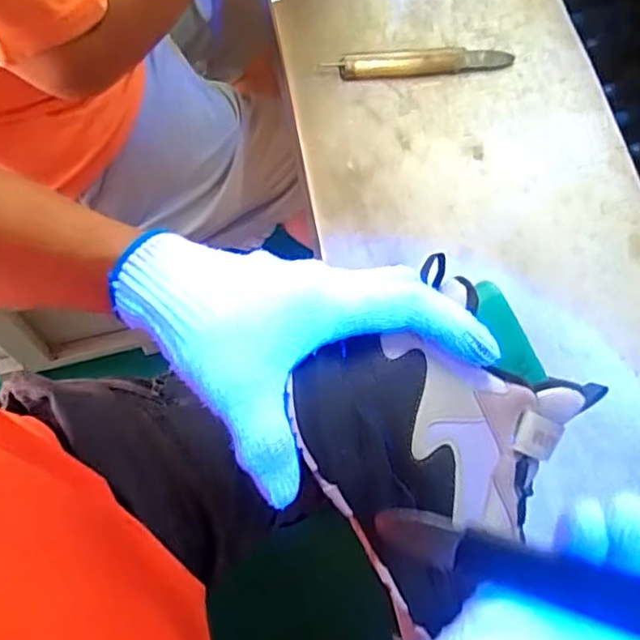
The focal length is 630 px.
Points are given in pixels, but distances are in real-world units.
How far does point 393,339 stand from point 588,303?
0.888 feet

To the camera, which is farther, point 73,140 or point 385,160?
point 73,140

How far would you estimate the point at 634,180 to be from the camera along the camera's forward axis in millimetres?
562

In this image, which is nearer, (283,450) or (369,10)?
(283,450)

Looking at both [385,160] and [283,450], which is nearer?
[283,450]

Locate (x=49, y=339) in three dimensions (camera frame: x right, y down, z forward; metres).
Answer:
(-0.493, 0.037, 1.164)

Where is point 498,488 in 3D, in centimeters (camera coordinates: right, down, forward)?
(9.6, 9.0, 33.5)

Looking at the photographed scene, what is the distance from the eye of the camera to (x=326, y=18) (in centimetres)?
63.6

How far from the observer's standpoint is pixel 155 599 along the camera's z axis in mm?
446

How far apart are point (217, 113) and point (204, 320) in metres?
0.532

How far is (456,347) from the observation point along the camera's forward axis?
317 mm

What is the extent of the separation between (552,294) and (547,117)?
0.184 m

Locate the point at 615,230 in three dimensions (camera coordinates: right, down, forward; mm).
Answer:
(258, -78, 544)

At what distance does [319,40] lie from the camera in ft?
2.029

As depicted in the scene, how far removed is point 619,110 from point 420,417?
20.09 inches

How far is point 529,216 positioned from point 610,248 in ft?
0.242

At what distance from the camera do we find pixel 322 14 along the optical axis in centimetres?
63.8

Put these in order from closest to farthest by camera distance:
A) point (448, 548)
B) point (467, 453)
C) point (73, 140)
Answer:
point (448, 548), point (467, 453), point (73, 140)

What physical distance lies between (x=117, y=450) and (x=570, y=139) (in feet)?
1.612

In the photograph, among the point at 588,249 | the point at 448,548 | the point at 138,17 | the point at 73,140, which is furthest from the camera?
the point at 73,140

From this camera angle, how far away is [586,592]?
0.268m

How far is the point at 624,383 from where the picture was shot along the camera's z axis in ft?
1.604

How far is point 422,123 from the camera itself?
0.584m
